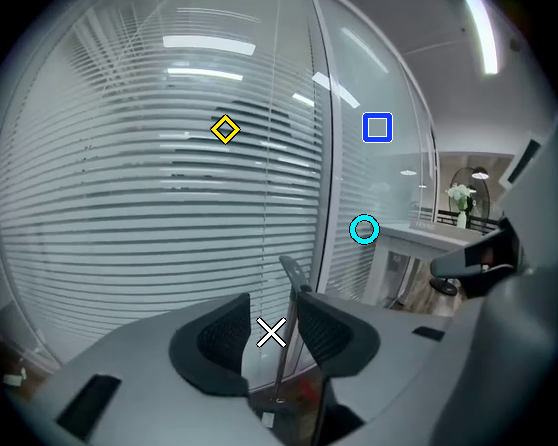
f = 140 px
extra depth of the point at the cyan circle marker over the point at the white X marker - 94 mm
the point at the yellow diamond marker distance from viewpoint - 211 mm
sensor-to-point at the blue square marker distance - 408 mm
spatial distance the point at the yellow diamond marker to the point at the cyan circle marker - 494 mm
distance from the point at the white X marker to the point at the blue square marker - 821 mm
